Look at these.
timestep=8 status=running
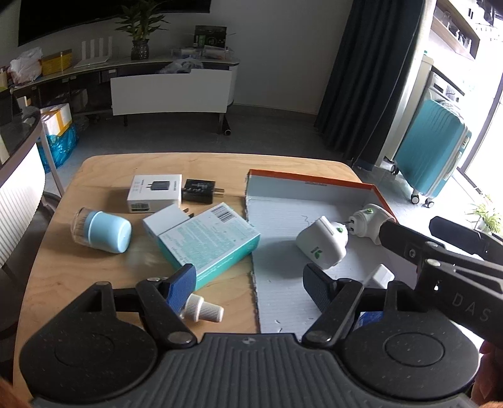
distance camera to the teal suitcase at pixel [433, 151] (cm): 94
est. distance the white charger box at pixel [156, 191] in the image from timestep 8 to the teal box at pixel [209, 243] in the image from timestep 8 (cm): 11
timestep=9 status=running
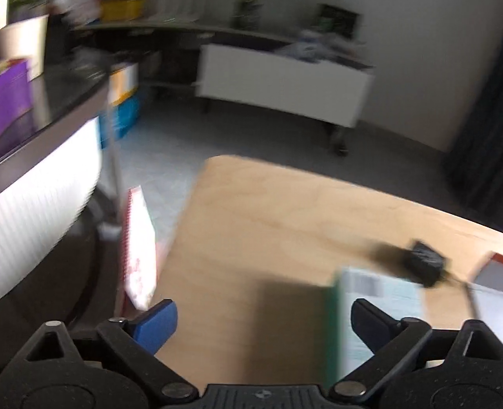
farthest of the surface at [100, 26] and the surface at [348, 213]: surface at [100, 26]
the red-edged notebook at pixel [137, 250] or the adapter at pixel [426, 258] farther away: red-edged notebook
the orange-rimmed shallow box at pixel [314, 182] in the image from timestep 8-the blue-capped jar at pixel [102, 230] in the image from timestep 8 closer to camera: blue-capped jar
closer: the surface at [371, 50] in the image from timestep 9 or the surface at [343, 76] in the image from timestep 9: surface at [343, 76] in the image from timestep 9
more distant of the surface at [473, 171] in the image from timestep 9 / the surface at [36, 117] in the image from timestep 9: surface at [473, 171] in the image from timestep 9
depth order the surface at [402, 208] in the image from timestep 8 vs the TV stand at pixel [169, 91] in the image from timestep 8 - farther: surface at [402, 208] in the image from timestep 8
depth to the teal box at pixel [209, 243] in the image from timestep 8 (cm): 24
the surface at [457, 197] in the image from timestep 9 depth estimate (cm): 115
